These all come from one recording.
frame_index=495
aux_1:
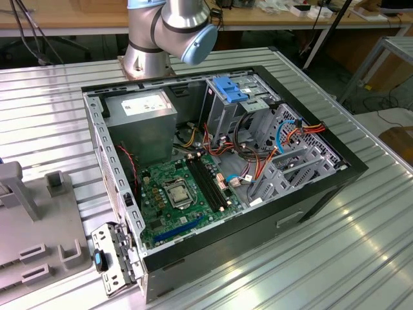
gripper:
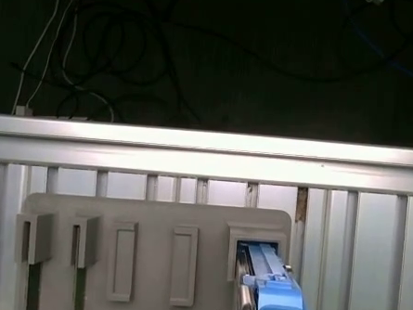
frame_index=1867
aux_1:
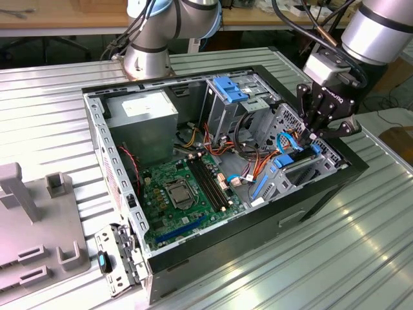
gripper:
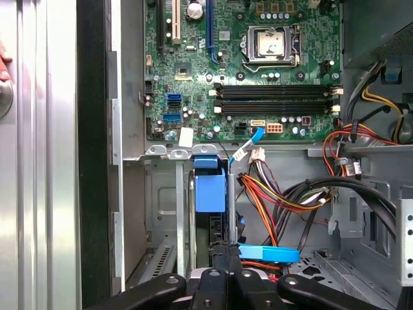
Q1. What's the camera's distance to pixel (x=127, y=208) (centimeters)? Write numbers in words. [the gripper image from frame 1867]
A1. Twenty-six centimetres.

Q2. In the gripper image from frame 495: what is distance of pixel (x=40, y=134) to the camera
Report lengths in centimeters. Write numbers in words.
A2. Thirty centimetres.

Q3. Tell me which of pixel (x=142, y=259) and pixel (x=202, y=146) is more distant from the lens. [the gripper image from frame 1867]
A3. Pixel (x=142, y=259).

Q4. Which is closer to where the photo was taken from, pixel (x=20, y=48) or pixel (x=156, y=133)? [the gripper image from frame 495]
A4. Pixel (x=156, y=133).

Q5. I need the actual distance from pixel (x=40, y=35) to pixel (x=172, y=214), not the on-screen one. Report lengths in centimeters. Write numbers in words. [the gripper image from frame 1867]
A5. Thirty centimetres.

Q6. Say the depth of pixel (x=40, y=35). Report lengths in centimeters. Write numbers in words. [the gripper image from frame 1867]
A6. Thirty-five centimetres.

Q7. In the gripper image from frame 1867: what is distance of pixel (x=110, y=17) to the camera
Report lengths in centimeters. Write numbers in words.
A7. Seventeen centimetres.

